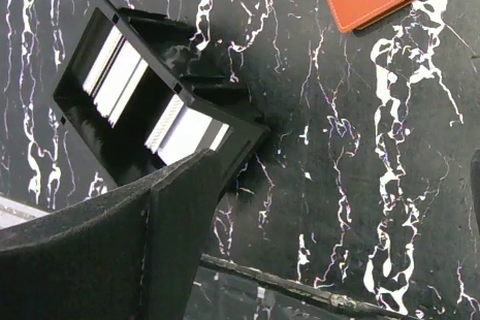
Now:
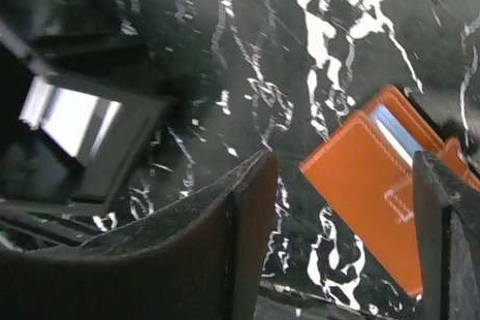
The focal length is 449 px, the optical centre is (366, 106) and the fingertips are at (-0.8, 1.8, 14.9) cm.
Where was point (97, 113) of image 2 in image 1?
[205, 140]
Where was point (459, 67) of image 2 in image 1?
out of view
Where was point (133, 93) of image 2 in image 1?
[242, 120]
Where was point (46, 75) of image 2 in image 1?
[189, 100]
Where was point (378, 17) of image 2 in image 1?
[430, 67]
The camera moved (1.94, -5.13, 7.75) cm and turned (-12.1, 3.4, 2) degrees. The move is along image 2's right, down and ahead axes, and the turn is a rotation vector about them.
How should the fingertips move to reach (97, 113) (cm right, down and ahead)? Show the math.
In image 1: (205, 140)
Lens distortion: small
With the camera's turn undone = (205, 140) rotated by (12.1, -3.4, -2) degrees = (173, 51)
Shift in x = 173 − 97 = 76 px
Pixels from centre = 173 − 366 = -193 px
Depth = (focal length × move right − pixels from centre × move ahead) ÷ shift = (449 × 1.94 − (-193) × 7.75) ÷ 76 = (871.06 − (-1495.75)) ÷ 76 = 2366.81 ÷ 76 = 31.1 cm
Right of the camera ≈ -18.8 cm
Down from the camera ≈ 0.4 cm
From the fingertips = (right, down, depth) − fingertips = (-18.8, 0.4, 31.1) − (-0.8, 1.8, 14.9) = (-18.0, -1.4, 16.2) cm
Between the fingers? no
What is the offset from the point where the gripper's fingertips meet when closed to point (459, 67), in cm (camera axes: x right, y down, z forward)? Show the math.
In image 1: out of view, so can't triangulate
Depth ≈ 23.8 cm
Right of the camera = (x − centre x) × depth ÷ focal length = (459 − 366) × 23.8 ÷ 449 = 4.9 cm
Down from the camera = (y − centre y) × depth ÷ focal length = (67 − 106) × 23.8 ÷ 449 = -2.1 cm
From the fingertips = (right, down, depth) − fingertips = (4.9, -2.1, 23.8) − (-0.8, 1.8, 14.9) = (5.7, -3.9, 8.9) cm
Between the fingers? no
